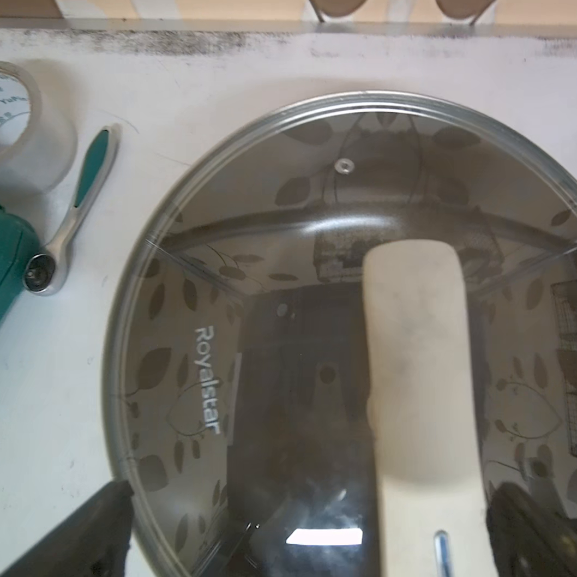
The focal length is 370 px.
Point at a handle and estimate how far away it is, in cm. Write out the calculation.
Position in the image: (436, 553)
Endpoints: (373, 436), (475, 428)
Size in pixels = √((475 - 373)² + (436 - 428)²) = 102 px
True size ≈ 4.0 cm
Depth = focal length × true size / size in pixels = 370 × 4.0 / 102 = 14.5 cm
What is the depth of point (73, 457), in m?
0.28
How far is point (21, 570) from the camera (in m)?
0.06
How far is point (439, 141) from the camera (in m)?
0.24
